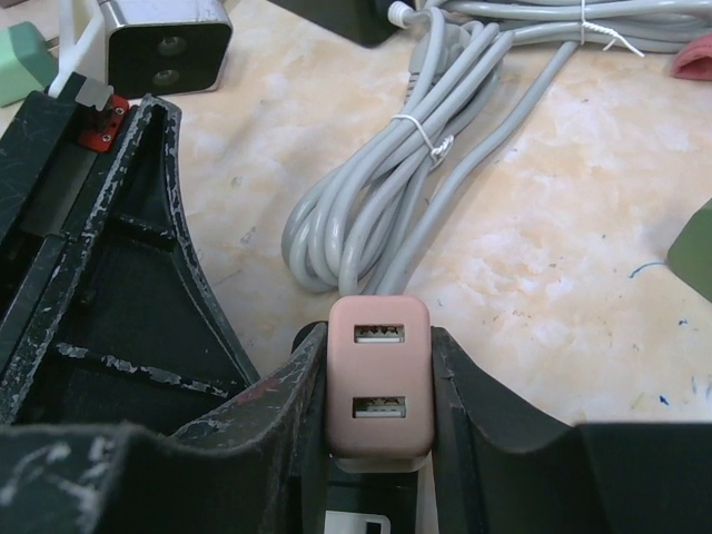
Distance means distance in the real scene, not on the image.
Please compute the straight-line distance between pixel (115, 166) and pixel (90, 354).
50 mm

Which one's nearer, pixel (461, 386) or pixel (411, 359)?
pixel (461, 386)

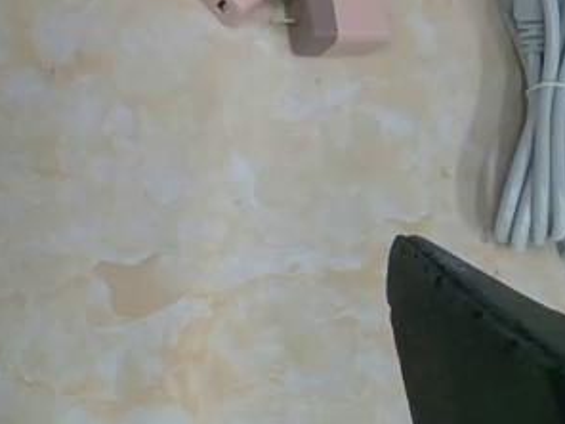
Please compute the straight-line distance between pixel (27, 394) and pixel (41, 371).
11 mm

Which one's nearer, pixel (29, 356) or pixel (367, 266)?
pixel (29, 356)

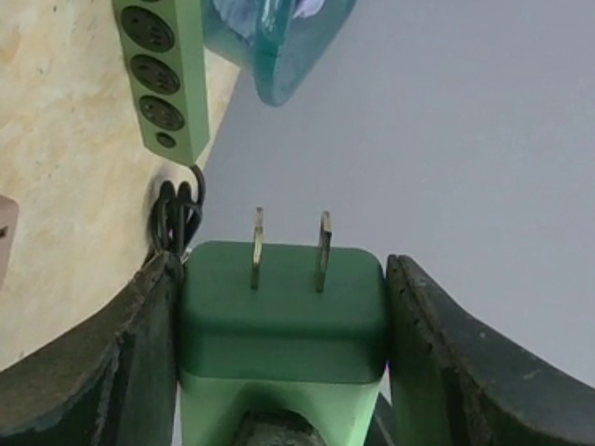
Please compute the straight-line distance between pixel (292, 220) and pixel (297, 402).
686 mm

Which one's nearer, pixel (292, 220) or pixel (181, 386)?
pixel (181, 386)

